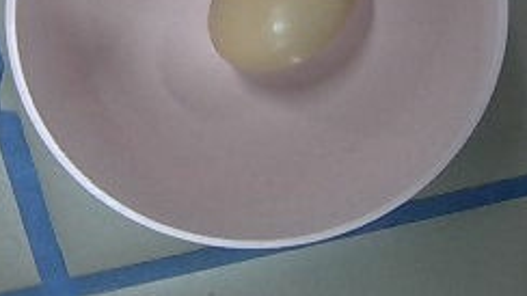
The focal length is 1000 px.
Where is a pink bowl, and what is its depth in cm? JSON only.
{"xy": [219, 156], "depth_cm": 35.3}
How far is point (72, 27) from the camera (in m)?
0.326
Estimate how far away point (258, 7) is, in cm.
32.8
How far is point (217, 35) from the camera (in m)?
0.337
